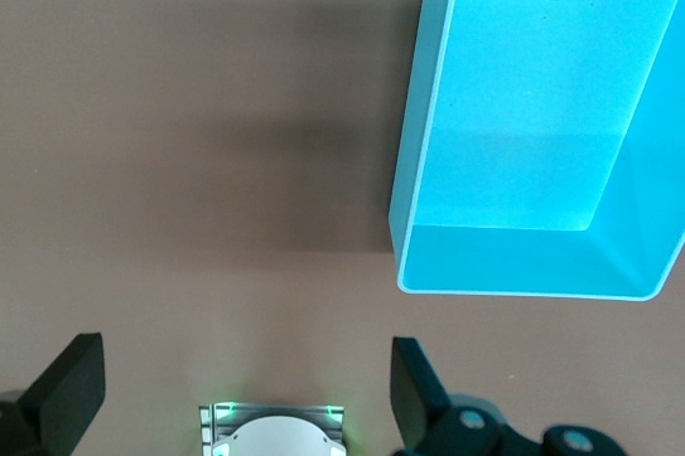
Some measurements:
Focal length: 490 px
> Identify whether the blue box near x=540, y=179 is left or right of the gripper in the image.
right
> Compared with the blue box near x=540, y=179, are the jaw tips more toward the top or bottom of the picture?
bottom
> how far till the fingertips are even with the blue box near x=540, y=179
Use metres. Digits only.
0.340
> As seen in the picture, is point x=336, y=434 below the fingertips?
yes
